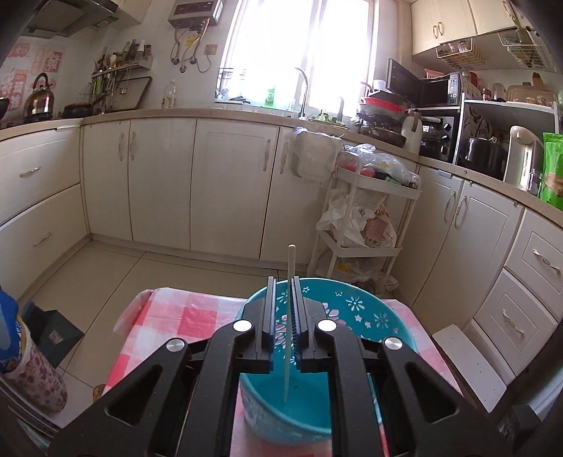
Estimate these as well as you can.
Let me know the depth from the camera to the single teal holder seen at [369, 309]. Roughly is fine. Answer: About 0.17 m.
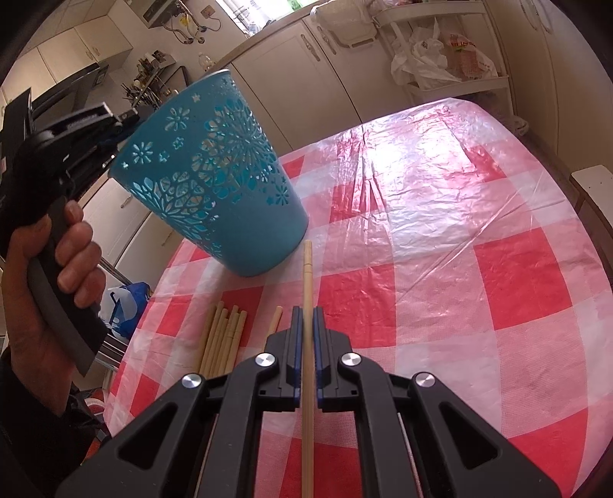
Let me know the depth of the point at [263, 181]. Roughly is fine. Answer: About 0.17 m.
